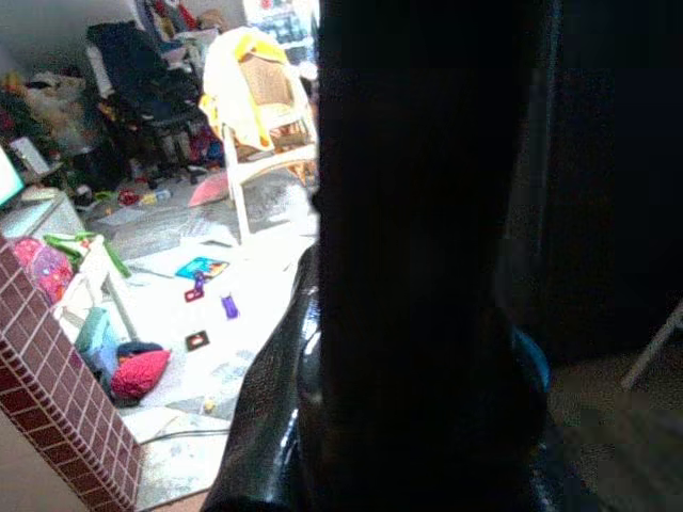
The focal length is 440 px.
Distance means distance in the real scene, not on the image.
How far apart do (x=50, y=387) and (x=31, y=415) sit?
0.052 metres

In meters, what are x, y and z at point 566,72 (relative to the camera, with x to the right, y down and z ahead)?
(0.384, -0.312, 0.749)

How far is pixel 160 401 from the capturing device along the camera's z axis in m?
1.234

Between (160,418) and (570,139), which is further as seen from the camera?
(160,418)

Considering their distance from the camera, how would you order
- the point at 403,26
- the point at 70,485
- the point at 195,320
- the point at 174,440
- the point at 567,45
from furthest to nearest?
the point at 195,320, the point at 174,440, the point at 70,485, the point at 567,45, the point at 403,26

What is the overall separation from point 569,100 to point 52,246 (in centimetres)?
129.9

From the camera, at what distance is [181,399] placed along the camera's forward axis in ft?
4.032

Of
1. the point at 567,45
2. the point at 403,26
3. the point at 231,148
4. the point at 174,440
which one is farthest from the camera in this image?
the point at 231,148

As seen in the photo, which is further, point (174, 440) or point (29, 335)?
point (174, 440)

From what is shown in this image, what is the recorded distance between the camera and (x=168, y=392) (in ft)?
4.142

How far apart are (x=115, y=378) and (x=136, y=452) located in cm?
27.7

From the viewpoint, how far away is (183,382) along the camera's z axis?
4.207 feet

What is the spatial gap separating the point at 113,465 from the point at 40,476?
0.128m

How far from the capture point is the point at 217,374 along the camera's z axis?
4.228 feet

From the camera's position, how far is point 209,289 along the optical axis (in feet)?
5.558

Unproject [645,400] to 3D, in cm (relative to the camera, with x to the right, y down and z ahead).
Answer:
(67.7, 33.3, 97.3)

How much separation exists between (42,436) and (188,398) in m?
0.449

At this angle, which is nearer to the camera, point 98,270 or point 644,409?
point 644,409

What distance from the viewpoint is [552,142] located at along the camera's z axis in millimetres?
804

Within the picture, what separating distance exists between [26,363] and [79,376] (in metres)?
0.174

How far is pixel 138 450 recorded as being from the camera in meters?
1.061

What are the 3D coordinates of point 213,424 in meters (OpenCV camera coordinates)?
(-0.340, 0.449, 1.136)

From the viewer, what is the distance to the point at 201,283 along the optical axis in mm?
1741
